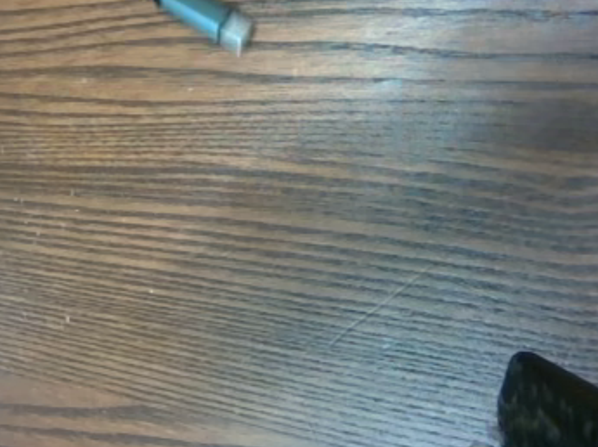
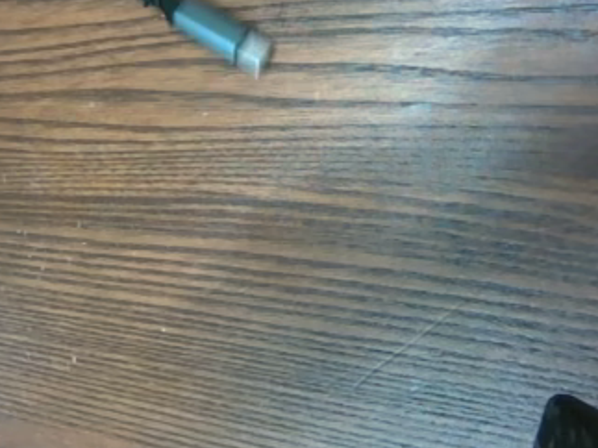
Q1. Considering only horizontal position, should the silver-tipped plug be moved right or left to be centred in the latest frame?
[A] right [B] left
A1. A

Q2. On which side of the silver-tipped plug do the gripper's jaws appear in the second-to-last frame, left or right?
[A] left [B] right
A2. B

